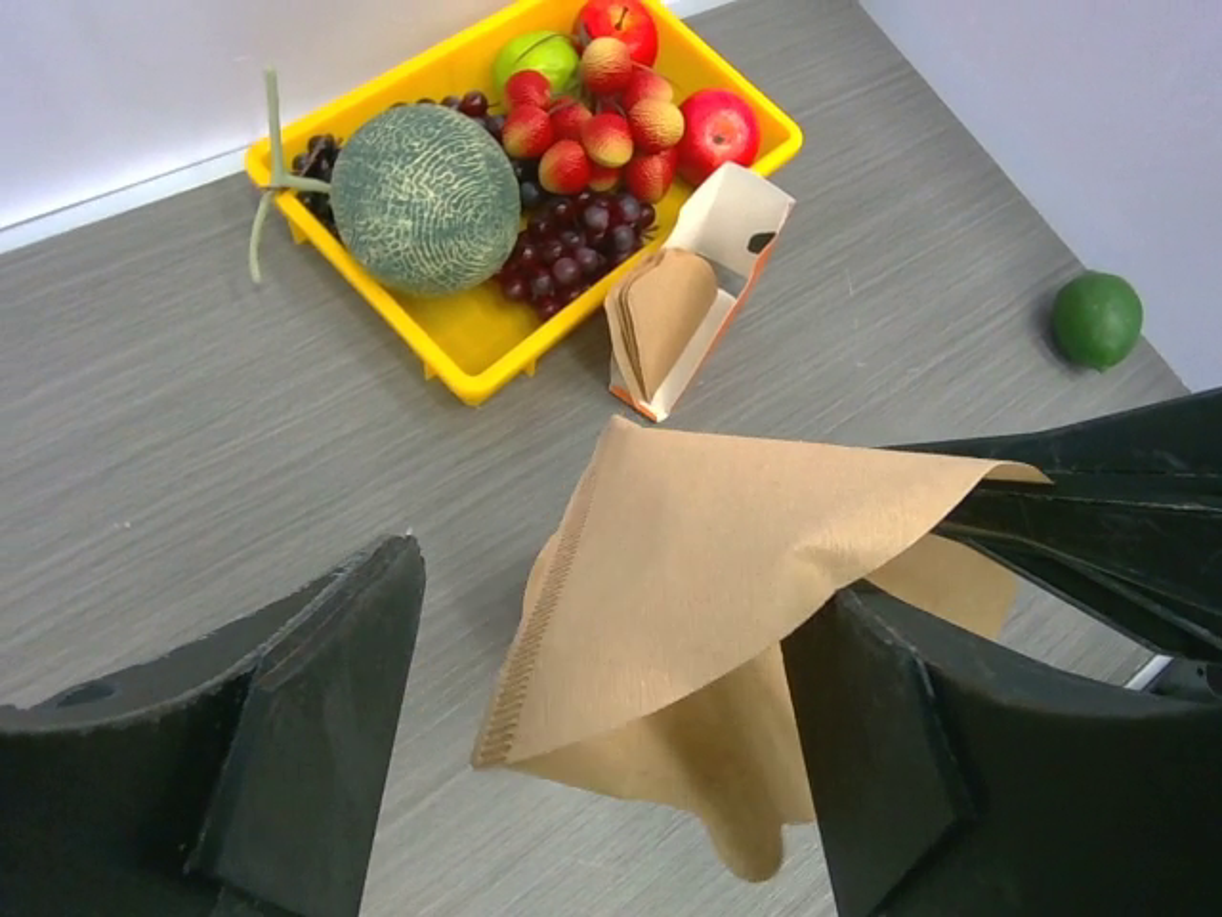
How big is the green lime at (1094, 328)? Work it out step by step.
Physical span ≈ 8.2 cm
Edges: (1087, 366), (1106, 273)
Span in the image = √((1106 - 1087)² + (366 - 273)²) = 95 px
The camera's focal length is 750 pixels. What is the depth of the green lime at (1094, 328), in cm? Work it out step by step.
Depth = focal length × physical span / span in the image = 750 × 8.2 / 95 = 64.7 cm
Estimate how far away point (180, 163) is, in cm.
57.5
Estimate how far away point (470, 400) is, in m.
0.50
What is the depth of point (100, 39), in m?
0.47
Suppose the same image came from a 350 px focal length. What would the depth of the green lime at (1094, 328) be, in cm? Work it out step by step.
Depth = focal length × physical span / span in the image = 350 × 8.2 / 95 = 30.2 cm
